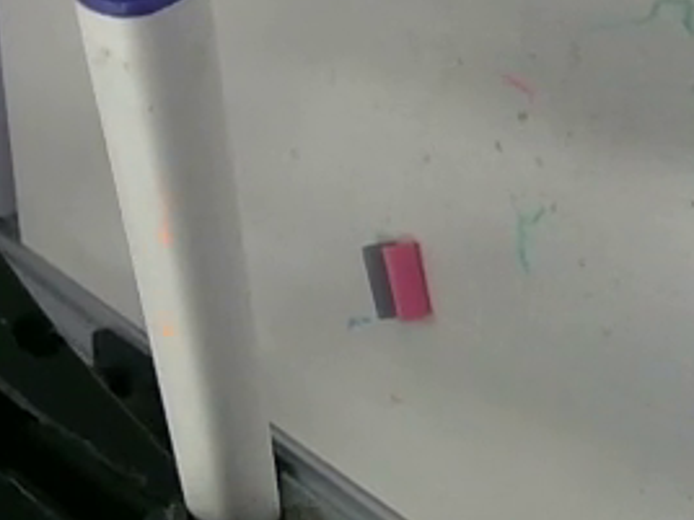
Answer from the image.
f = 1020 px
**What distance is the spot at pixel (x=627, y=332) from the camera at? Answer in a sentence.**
The camera's distance to the spot at pixel (x=627, y=332) comes out to 332 mm.

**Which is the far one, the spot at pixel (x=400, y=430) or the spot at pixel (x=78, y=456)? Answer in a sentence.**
Of the pair the spot at pixel (x=400, y=430) and the spot at pixel (x=78, y=456), the one farther out is the spot at pixel (x=400, y=430).

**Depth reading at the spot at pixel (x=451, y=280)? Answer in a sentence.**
The camera's distance to the spot at pixel (x=451, y=280) comes out to 392 mm.

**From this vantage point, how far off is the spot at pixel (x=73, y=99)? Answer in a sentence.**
In camera coordinates, the spot at pixel (x=73, y=99) has a depth of 633 mm.

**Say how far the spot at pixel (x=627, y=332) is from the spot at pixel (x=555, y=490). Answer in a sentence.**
The distance separating the spot at pixel (x=627, y=332) and the spot at pixel (x=555, y=490) is roughly 74 mm.

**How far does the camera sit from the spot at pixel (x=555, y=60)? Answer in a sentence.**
Looking through the camera, the spot at pixel (x=555, y=60) is about 331 mm away.

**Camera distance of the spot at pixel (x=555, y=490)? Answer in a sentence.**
From where the picture was taken, the spot at pixel (x=555, y=490) is about 373 mm away.

